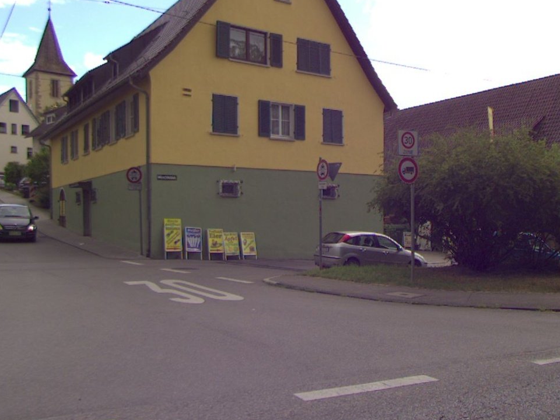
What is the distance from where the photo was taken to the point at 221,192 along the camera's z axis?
22.7m

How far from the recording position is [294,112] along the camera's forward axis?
24424 millimetres

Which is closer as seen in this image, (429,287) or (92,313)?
(92,313)

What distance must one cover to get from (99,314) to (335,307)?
12.5 ft

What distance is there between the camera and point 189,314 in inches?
362

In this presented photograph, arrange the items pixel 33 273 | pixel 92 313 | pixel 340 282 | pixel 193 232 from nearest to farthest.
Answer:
pixel 92 313 < pixel 340 282 < pixel 33 273 < pixel 193 232

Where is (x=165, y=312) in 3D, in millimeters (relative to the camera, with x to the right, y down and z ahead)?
(-1777, 1549, 9193)

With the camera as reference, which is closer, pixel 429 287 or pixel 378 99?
pixel 429 287

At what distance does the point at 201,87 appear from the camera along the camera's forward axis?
73.3 ft

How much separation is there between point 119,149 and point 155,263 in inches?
294

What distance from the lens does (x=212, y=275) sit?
14918 mm

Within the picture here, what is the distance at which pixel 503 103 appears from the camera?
129 ft

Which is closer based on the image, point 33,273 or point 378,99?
point 33,273

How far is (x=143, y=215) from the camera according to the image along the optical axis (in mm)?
21463

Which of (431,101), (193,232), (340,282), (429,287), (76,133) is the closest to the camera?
(429,287)

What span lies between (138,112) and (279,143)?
18.6 ft

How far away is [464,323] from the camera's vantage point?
840cm

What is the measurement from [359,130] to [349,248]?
29.8 ft

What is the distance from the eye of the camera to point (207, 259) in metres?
20.9

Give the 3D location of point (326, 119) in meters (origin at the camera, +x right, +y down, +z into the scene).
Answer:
(2.10, -3.84, 25.34)

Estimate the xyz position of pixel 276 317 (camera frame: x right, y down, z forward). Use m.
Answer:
(-0.05, 1.59, 8.91)

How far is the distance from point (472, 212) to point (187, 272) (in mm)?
7904

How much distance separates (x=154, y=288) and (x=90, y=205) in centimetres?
1740
